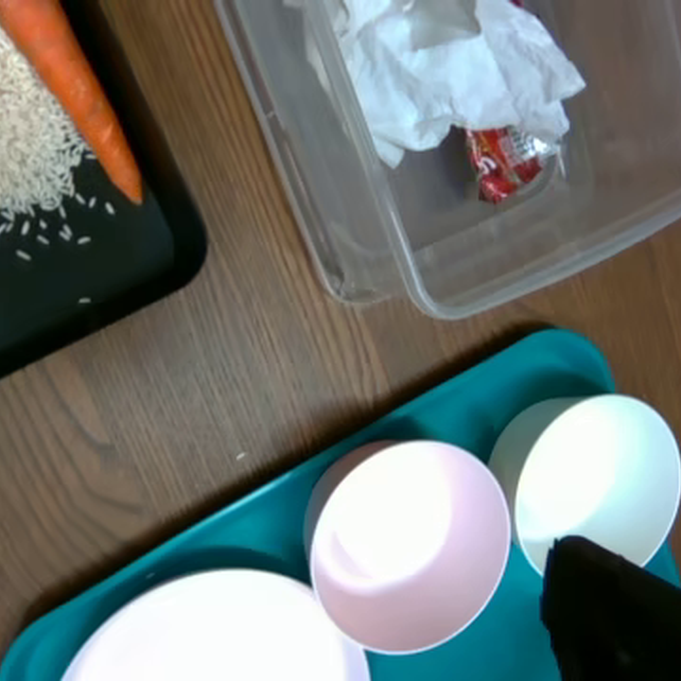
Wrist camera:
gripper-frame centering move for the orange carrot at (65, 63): Left 0.086 metres and up 0.064 metres.
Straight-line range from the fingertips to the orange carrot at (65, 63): 0.261 metres.
